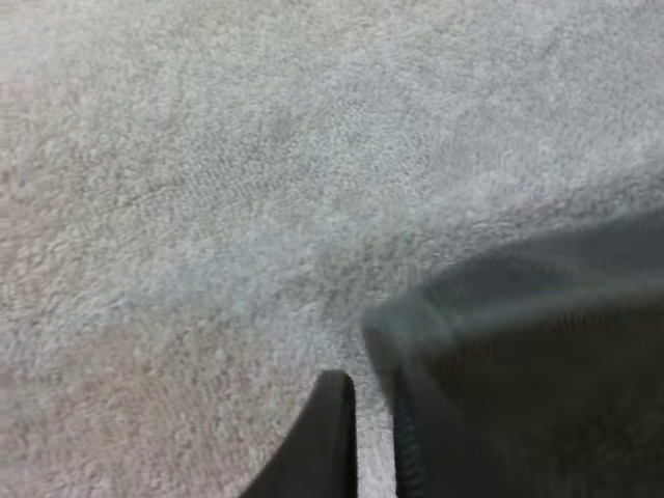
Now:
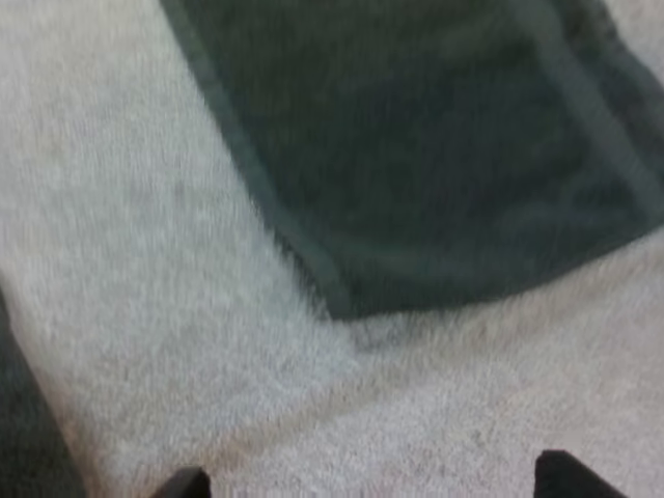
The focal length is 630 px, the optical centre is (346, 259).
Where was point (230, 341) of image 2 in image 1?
out of view
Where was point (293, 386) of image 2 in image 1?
out of view
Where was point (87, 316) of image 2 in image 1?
out of view
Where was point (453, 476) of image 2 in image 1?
out of view
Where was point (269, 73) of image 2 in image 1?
out of view
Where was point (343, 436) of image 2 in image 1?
out of view
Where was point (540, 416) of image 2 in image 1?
out of view
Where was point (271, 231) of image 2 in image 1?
out of view
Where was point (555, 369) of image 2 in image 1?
out of view
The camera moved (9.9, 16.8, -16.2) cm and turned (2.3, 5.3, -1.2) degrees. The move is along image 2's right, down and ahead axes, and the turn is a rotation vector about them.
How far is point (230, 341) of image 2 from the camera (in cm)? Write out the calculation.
Match in image 1: out of view, so can't triangulate
Estimated depth ≈ 27.1 cm
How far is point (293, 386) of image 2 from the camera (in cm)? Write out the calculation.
Match in image 1: out of view, so can't triangulate
Estimated depth ≈ 27.4 cm
